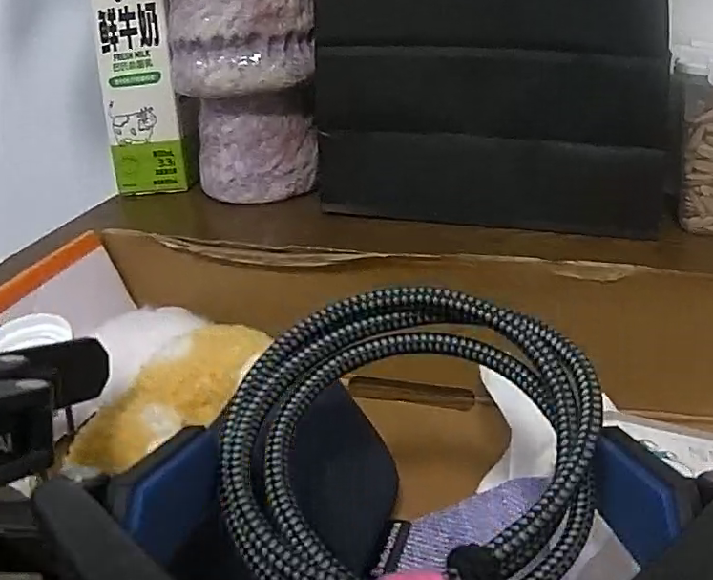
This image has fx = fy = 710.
- How far off is point <202, 225> from whoever took this picture?
- 21.8 inches.
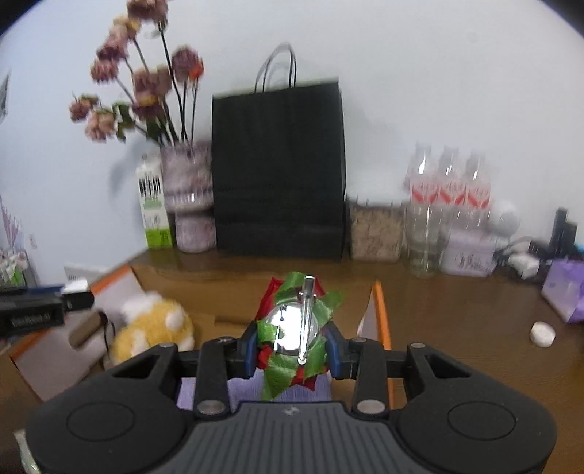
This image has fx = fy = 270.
- How far off is point <210, 236> from whoever took this picture?
- 23.1 inches.
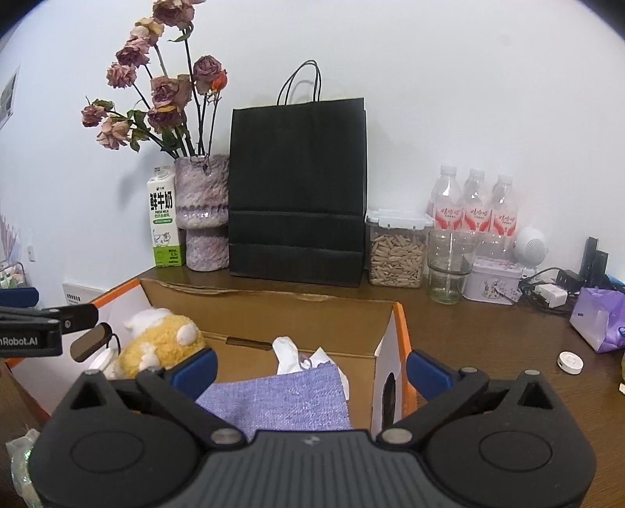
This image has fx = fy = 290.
- How far off is point <358, 388> from whoever took this picture?
- 10.5 inches.
